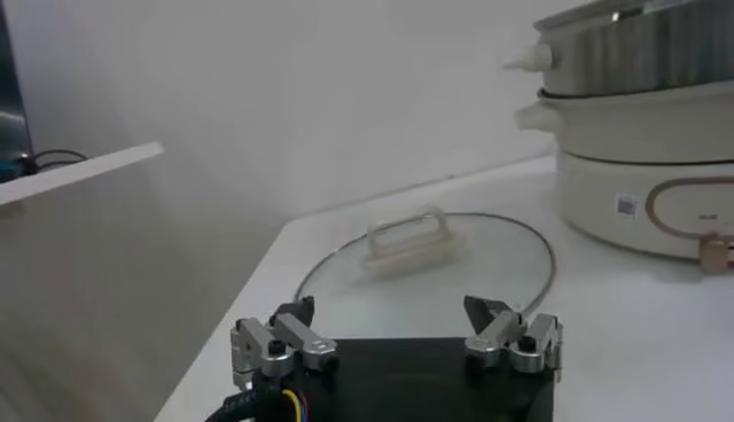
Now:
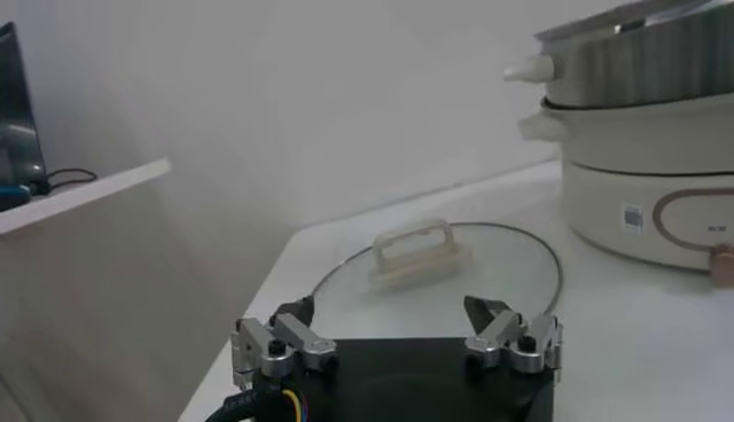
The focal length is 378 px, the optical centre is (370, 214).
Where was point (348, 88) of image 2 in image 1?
[344, 77]
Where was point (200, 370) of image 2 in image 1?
[189, 359]
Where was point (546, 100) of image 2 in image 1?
[543, 90]
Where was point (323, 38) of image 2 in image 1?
[321, 25]
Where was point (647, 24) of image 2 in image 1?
[645, 11]
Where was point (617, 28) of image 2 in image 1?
[615, 15]
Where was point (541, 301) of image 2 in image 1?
[533, 287]
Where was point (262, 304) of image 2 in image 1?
[251, 294]
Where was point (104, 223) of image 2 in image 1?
[94, 208]
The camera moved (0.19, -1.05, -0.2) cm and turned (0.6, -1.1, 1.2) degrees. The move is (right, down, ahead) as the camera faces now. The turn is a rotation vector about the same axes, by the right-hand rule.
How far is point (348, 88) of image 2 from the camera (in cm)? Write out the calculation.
Same point in image 1: (344, 77)
Lens distortion: small
Corrected for the turn = (344, 77) rotated by (-0.6, 1.1, -1.2) degrees = (349, 82)
Shift in y = 82 − 88 = -6 px, too small to triangulate
Depth by eye ≈ 65.8 cm
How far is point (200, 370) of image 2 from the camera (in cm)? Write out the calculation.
Same point in image 1: (189, 359)
Lens distortion: small
Corrected for the turn = (189, 359) rotated by (-0.6, 1.1, -1.2) degrees = (200, 366)
Shift in y = 366 − 370 = -4 px, too small to triangulate
Depth by eye ≈ 91.4 cm
